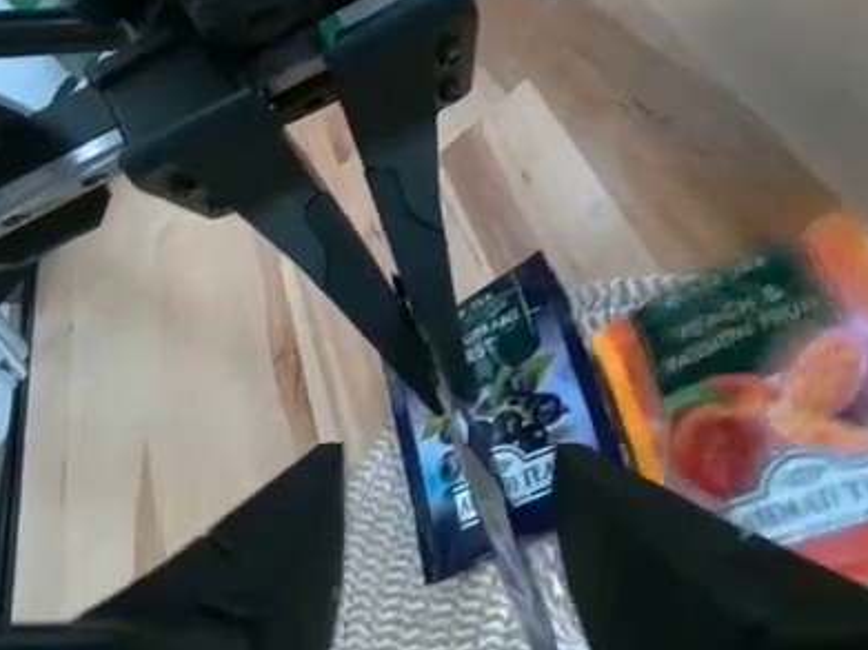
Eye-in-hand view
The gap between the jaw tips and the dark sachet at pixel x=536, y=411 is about 9.0 cm.
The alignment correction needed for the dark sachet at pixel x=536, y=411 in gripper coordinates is 2.9 cm to the right and 2.9 cm down.
